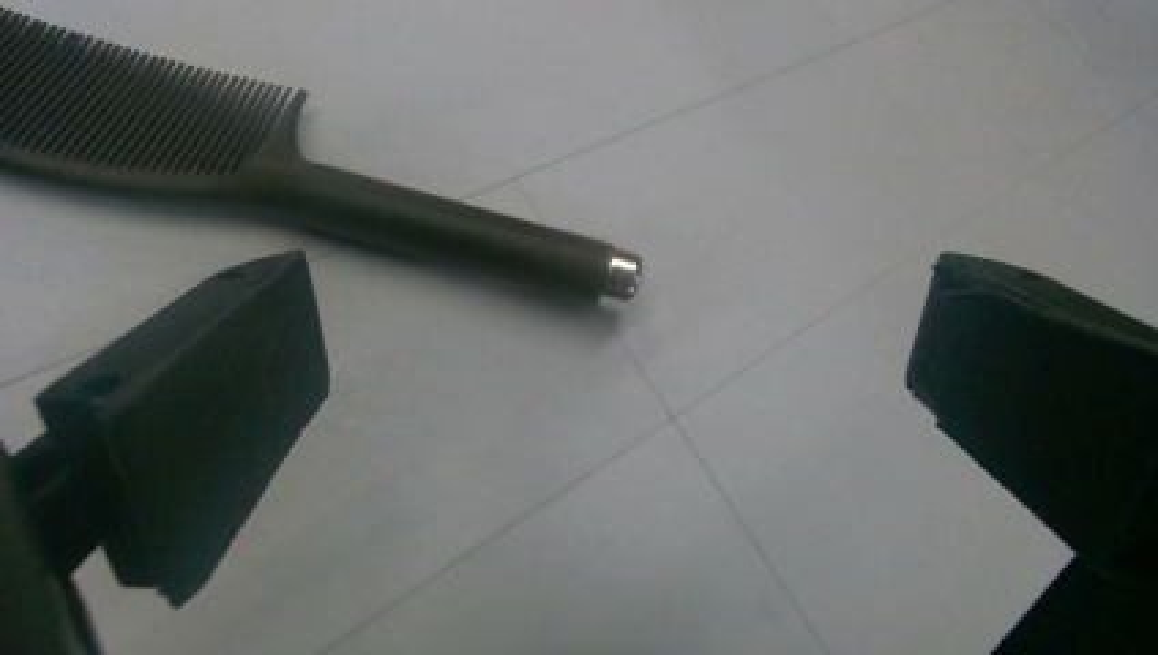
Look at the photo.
Ignoring the half of the frame that the handle at x=372, y=211 is missing from, which half remains to look at, left or right? Answer: left
Which side of the handle at x=372, y=211, left or right from the camera's view, is nearer to the black comb at x=121, y=118 for a hand to reach in? Answer: left
